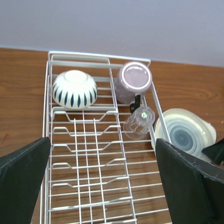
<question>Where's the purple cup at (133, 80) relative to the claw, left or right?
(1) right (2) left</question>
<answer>(1)</answer>
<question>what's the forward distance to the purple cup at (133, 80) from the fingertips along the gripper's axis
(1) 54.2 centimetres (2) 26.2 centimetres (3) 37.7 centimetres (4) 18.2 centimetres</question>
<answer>(2)</answer>
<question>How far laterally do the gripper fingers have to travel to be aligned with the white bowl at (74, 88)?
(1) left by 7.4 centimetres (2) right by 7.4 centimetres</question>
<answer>(1)</answer>
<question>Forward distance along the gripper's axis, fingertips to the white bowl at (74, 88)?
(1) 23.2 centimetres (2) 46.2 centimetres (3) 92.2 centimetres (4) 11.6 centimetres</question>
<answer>(1)</answer>
